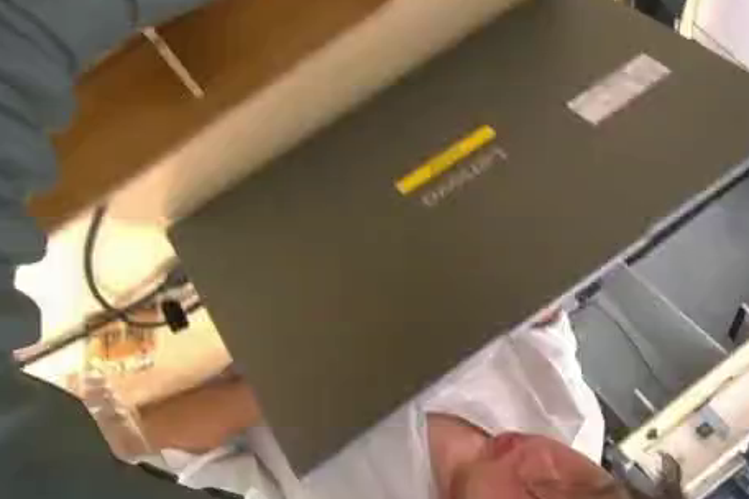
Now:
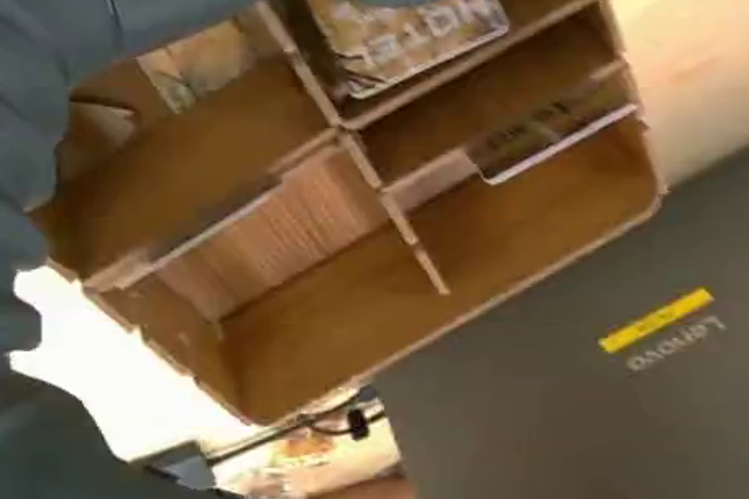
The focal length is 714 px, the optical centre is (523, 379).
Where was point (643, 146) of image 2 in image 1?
out of view
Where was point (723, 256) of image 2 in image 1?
[504, 97]
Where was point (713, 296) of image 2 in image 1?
[496, 131]
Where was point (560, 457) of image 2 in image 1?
[363, 289]
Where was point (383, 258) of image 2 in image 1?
[135, 74]
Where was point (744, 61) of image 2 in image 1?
out of view
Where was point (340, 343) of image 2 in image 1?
[98, 156]
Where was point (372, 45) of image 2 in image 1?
out of view
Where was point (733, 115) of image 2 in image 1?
out of view
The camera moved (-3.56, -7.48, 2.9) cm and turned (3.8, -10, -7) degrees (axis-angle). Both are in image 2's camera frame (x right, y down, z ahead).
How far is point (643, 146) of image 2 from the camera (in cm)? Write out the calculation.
In image 1: out of view, so can't triangulate
Estimated depth ≈ 28.1 cm
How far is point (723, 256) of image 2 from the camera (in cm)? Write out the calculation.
In image 1: (504, 97)
Lens distortion: small
Without the rotation = (504, 97) rotated by (-3.8, 10, 7) degrees = (660, 154)
Parallax in y = 154 - 256 = -102 px
Pixels from centre = 154 - 379 = -225 px
Depth = (focal length × move down - pixels from centre × move ahead) / parallax = (714 × (-7.48) - (-225) × 2.9) / (-102) = (-5340.72 - (-652.5)) / (-102) = -4688.22 / (-102) = 46.0 cm
